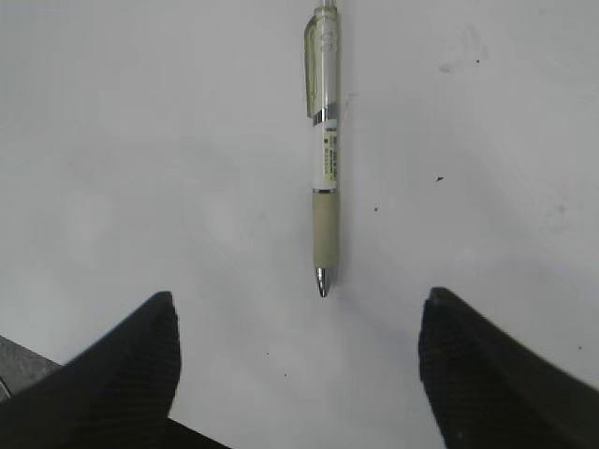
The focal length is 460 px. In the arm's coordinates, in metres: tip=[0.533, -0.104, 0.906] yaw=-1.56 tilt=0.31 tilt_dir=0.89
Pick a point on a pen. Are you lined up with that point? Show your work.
Pen: at (321, 36)
Where the gripper would land: (348, 204)
Gap right in the picture ≈ -0.014 m
Gap up in the picture ≈ 0.080 m
Picture right, in the arm's axes = (cos(yaw), sin(yaw)) = (cos(-1.56), sin(-1.56)) = (0.011, -1.000)
Picture up, in the arm's axes = (-sin(yaw), cos(yaw)) = (1.000, 0.011)
Move = gap right * picture right + gap up * picture up = -0.014 * (0.011, -1.000) + 0.080 * (1.000, 0.011) = (0.080, 0.015) m
New position = tip + move = (0.533, -0.104) + (0.080, 0.015) = (0.613, -0.089) m
Distance to move = sqrt(0.080^2 + 0.015^2) = 0.081 m
Lined up (within 0.02 m)? 0.081 >= 0.02, so no
